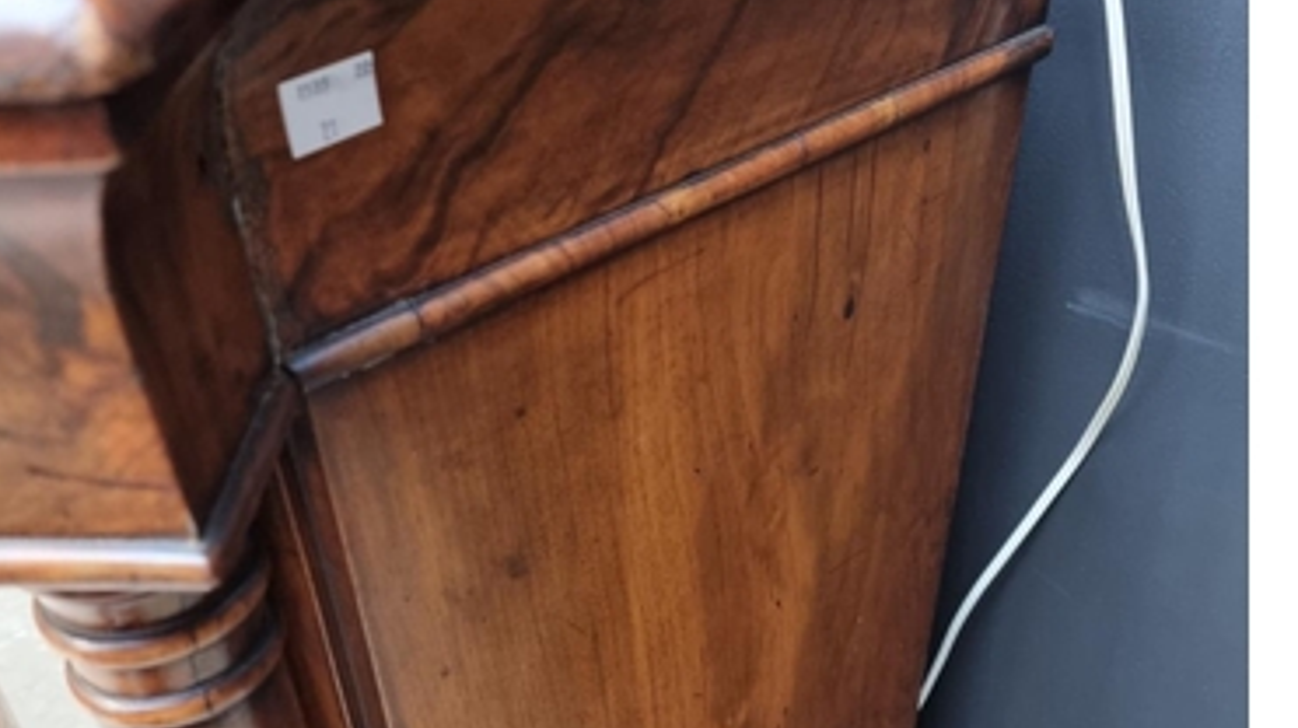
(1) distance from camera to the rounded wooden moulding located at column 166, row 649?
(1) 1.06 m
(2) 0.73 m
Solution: 2
